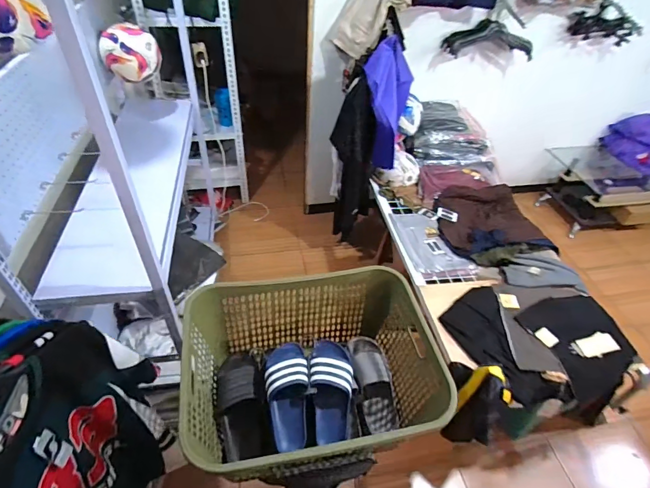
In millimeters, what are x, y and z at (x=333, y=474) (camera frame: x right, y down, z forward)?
(18, 480, 802)

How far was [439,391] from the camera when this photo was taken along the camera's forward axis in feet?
2.784

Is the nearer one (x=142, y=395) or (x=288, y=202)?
(x=142, y=395)

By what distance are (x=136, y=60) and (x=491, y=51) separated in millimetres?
1560

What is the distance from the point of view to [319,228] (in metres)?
2.368

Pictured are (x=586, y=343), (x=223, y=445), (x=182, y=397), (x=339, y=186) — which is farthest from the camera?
(x=339, y=186)

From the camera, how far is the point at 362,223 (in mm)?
2073

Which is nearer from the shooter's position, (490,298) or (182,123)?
(490,298)

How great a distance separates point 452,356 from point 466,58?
1.449 meters

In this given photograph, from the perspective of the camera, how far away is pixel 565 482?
1.410 metres

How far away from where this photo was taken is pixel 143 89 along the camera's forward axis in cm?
252.3

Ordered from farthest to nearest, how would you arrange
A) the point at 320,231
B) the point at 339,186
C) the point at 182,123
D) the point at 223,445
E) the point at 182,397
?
the point at 320,231, the point at 339,186, the point at 182,123, the point at 223,445, the point at 182,397

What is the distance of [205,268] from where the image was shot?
62.98 inches

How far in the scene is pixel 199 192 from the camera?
2424mm

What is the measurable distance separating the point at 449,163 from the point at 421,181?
8.56 inches

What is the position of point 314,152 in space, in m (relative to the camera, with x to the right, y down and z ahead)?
(-0.055, -0.490, 2.059)

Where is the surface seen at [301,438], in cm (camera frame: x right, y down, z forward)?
(-5.4, 44.5, 88.1)

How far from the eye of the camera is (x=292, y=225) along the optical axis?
2402mm

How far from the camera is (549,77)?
6.596ft

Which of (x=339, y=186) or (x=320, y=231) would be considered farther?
(x=320, y=231)

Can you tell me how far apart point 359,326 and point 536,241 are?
2.868 ft

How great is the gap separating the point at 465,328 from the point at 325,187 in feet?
3.618

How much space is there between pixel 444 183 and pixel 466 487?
1241 millimetres
